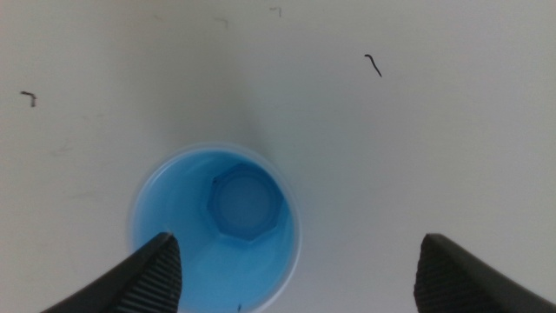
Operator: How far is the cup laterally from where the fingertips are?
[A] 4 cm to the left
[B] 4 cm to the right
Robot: [A] 4 cm to the left
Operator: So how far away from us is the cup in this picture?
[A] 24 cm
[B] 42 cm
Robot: [A] 24 cm
